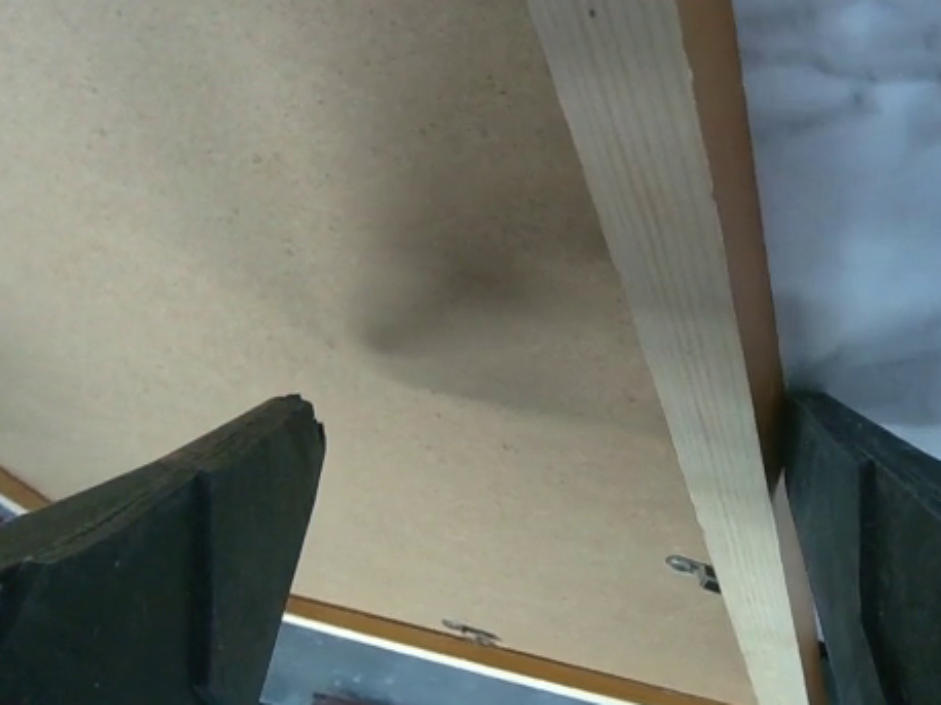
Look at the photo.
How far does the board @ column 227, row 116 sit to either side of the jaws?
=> left: 2.1in
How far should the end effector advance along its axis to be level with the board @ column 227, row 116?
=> 1.2in
